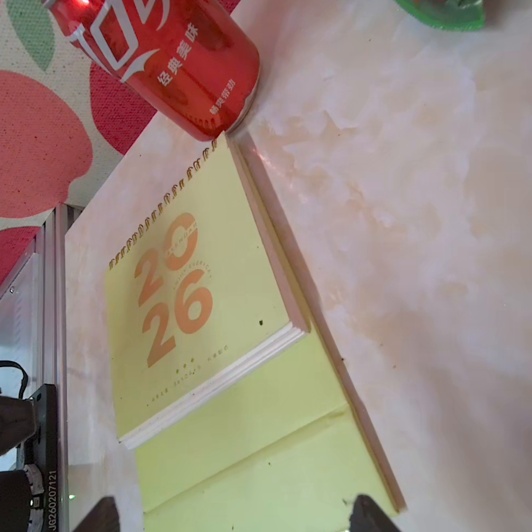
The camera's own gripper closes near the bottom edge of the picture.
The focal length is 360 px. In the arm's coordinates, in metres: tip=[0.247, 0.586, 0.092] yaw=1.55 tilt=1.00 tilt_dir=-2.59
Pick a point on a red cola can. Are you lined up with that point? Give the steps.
Red cola can: at (175, 48)
Spot straight below the gripper: (346, 494)
Error right in the picture ≈ -0.044 m
Error up in the picture ≈ 0.202 m
Picture right, in the arm's axes = (cos(yaw), sin(yaw)) = (cos(1.55), sin(1.55)) = (0.021, 1.000)
Picture up, in the arm's axes = (-sin(yaw), cos(yaw)) = (-1.000, 0.021)
Move = error right · picture right + error up · picture up = -0.044 · (0.021, 1.000) + 0.202 · (-1.000, 0.021) = (-0.203, -0.040) m
Goal = tip + move = (0.247, 0.586) + (-0.203, -0.040) = (0.044, 0.546) m
Length of the move = √((-0.203)² + (-0.040)²) = 0.207 m
Lined up (within 0.02 m)? 0.207 ≥ 0.02, so no
